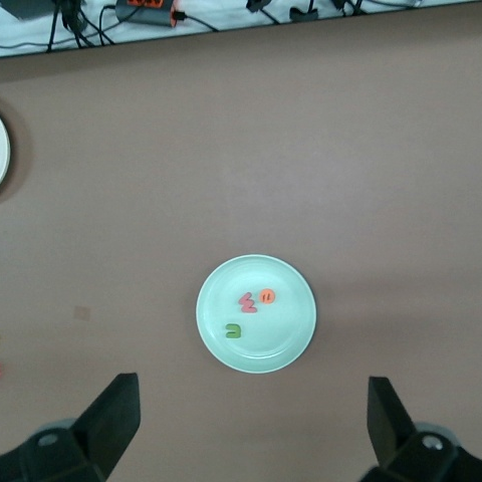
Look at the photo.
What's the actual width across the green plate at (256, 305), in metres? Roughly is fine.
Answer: 0.20 m
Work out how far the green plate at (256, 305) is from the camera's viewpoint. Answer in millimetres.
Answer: 659 mm
